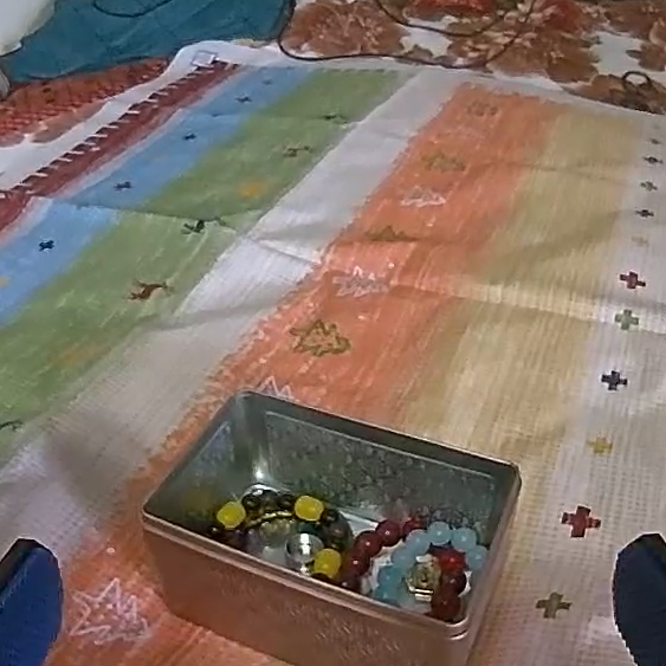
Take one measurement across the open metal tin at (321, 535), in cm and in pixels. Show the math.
Real size ≈ 11.4 cm
Edge pixels: (286, 663), (354, 420)
Apparent size = √((354 - 286)² + (663 - 420)²) = 252 px
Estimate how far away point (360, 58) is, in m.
0.89
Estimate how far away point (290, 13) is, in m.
1.02
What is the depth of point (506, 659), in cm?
29.3
